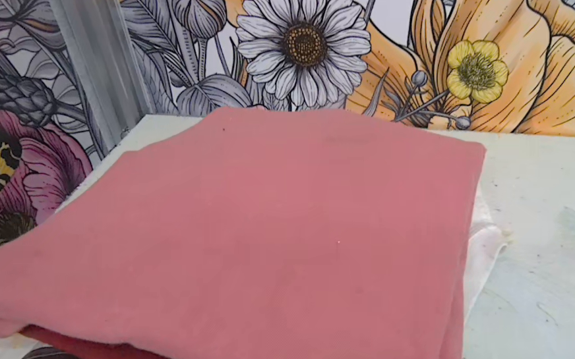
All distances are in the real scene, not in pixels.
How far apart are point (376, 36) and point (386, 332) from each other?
1.008ft

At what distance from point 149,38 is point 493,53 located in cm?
33.5

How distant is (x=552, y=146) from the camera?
37.2 cm

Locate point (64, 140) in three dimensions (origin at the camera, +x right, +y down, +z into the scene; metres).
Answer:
(-0.195, -0.029, 0.462)

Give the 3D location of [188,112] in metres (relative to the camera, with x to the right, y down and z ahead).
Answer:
(-0.100, -0.065, 0.522)

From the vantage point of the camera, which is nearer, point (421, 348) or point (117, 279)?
point (421, 348)

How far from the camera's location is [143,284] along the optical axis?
22.1cm

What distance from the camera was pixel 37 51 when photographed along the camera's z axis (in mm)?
433

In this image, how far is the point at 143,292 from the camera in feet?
0.714

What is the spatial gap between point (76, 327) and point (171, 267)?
44mm

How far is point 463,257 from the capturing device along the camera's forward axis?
0.242m

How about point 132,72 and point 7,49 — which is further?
point 132,72

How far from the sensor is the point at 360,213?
0.817ft

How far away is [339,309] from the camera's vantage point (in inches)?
7.81

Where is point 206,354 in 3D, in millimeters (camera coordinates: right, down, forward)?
(-32, 69, 191)

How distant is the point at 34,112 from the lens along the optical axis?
429 millimetres

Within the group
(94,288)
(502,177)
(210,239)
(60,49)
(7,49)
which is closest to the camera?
(94,288)

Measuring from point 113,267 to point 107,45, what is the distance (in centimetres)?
30.2

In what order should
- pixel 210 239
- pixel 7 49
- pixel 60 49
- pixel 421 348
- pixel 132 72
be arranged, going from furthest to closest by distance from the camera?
pixel 132 72
pixel 60 49
pixel 7 49
pixel 210 239
pixel 421 348

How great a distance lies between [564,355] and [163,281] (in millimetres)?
211

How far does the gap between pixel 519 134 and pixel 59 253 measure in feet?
1.325

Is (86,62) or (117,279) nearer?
(117,279)

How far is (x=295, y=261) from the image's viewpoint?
0.224m
